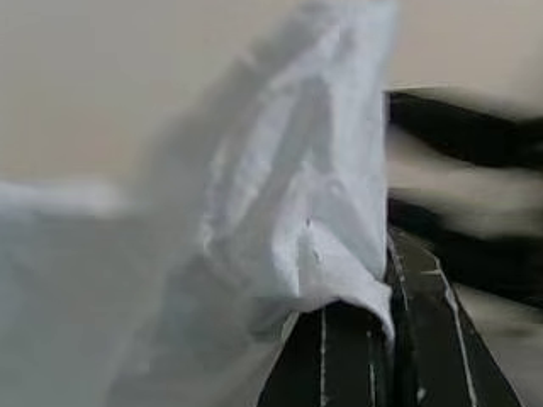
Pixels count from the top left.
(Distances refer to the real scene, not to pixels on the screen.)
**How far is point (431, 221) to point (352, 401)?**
135 mm.

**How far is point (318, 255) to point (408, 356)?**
15 mm.

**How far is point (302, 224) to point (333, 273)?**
9 mm.

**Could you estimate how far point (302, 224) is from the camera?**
85 mm.

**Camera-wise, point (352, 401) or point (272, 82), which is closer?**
Point (352, 401).

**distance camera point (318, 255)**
80 mm.

